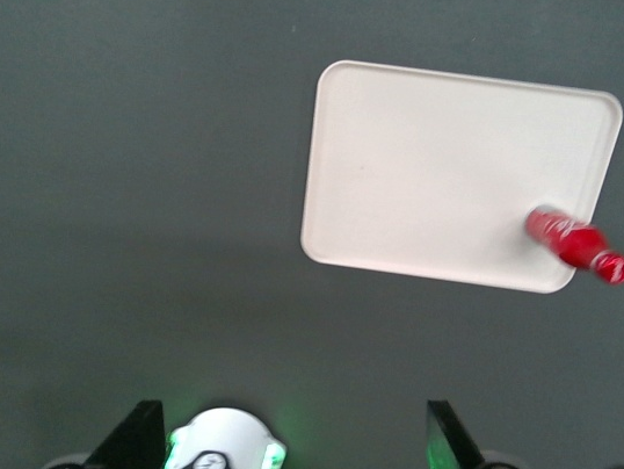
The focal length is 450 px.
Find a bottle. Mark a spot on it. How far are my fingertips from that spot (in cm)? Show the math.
Where the fingertips would meet: at (290, 408), depth ≈ 15.5 cm
Bottle: at (580, 245), depth ≈ 46.5 cm
Ahead = object depth - fingertip depth = 46.5 - 15.5 = 31.0 cm
Right of the fingertips ≈ 28.4 cm
Down from the fingertips ≈ -6.3 cm
Distance = √(ahead² + right² + down²) = √(31.0² + 28.4² + (-6.3)²) = 42.5 cm
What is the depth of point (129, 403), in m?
0.727
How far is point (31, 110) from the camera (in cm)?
59.0
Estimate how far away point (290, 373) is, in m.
0.694
